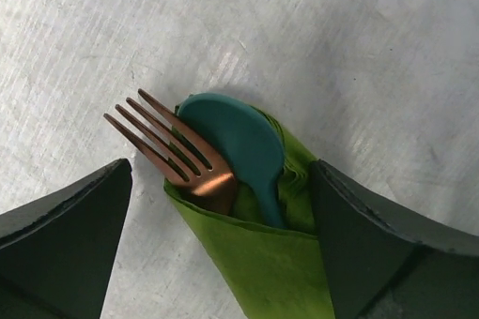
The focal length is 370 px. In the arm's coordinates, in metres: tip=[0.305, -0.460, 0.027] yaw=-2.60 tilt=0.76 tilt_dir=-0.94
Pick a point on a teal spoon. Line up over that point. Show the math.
Teal spoon: pixel (240, 134)
Spot straight below the gripper: (221, 167)
Gap right in the picture ~ 0.008 m
Gap up in the picture ~ 0.016 m
Picture right, in the arm's axes = (cos(yaw), sin(yaw)) = (cos(-2.60), sin(-2.60)) = (-0.857, -0.516)
Picture up, in the arm's axes = (-sin(yaw), cos(yaw)) = (0.516, -0.857)
Move = gap right * picture right + gap up * picture up = 0.008 * (-0.857, -0.516) + 0.016 * (0.516, -0.857) = (0.001, -0.018) m
Target = tip + move = (0.305, -0.460) + (0.001, -0.018) = (0.306, -0.478) m
Length of the move = sqrt(0.001**2 + (-0.018)**2) = 0.018 m
Lined up to begin with (within 0.02 m)? 0.018 < 0.02, so yes
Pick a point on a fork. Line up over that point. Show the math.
Fork: pixel (208, 184)
Spot straight below the gripper: (221, 167)
Gap right in the picture ~ -0.005 m
Gap up in the picture ~ -0.004 m
Picture right, in the arm's axes = (cos(yaw), sin(yaw)) = (cos(-2.60), sin(-2.60)) = (-0.857, -0.516)
Picture up, in the arm's axes = (-sin(yaw), cos(yaw)) = (0.516, -0.857)
Move = gap right * picture right + gap up * picture up = -0.005 * (-0.857, -0.516) + (-0.004) * (0.516, -0.857) = (0.002, 0.006) m
Target = tip + move = (0.305, -0.460) + (0.002, 0.006) = (0.307, -0.454) m
Length of the move = sqrt(0.002**2 + 0.006**2) = 0.006 m
Lined up to begin with (within 0.02 m)? 0.006 < 0.02, so yes
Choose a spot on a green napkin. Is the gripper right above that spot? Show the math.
Green napkin: pixel (270, 266)
Spot straight below the gripper: (221, 167)
Gap right in the picture ~ 0.019 m
Gap up in the picture ~ -0.034 m
Picture right, in the arm's axes = (cos(yaw), sin(yaw)) = (cos(-2.60), sin(-2.60)) = (-0.857, -0.516)
Picture up, in the arm's axes = (-sin(yaw), cos(yaw)) = (0.516, -0.857)
Move = gap right * picture right + gap up * picture up = 0.019 * (-0.857, -0.516) + (-0.034) * (0.516, -0.857) = (-0.034, 0.019) m
Target = tip + move = (0.305, -0.460) + (-0.034, 0.019) = (0.271, -0.441) m
Length of the move = sqrt((-0.034)**2 + 0.019**2) = 0.039 m
Lined up (within 0.02 m)? 0.039 >= 0.02, so no
